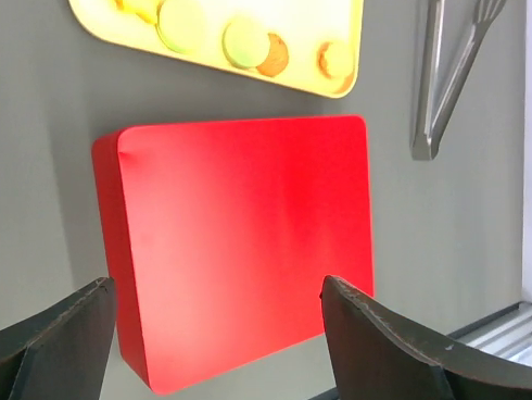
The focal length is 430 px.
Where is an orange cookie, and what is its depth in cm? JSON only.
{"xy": [276, 63], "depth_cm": 41.5}
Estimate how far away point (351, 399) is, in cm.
11.5
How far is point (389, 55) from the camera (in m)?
0.506
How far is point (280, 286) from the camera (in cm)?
36.5
